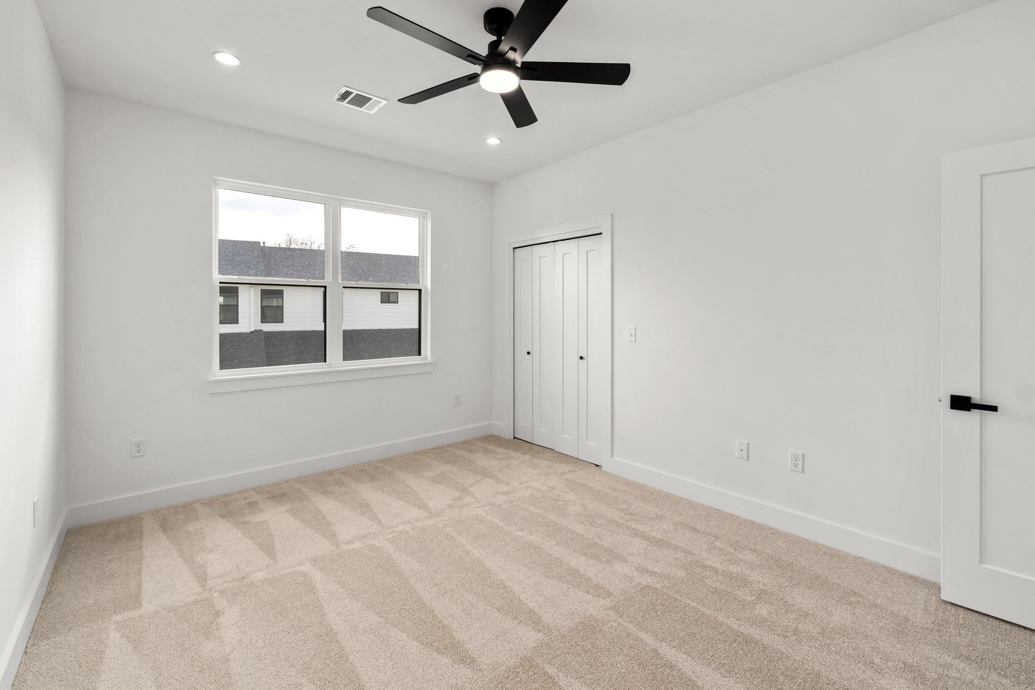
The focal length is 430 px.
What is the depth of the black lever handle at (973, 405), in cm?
187.4
